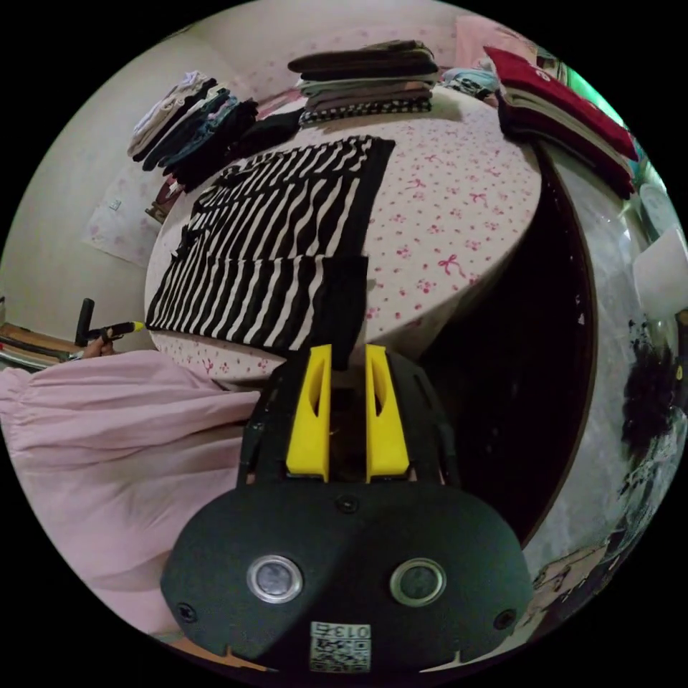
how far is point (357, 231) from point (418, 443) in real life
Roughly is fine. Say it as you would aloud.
twenty-three centimetres
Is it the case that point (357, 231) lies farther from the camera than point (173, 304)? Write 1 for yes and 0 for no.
0
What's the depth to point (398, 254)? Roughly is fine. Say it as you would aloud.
twenty centimetres
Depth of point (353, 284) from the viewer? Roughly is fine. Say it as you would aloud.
twenty centimetres
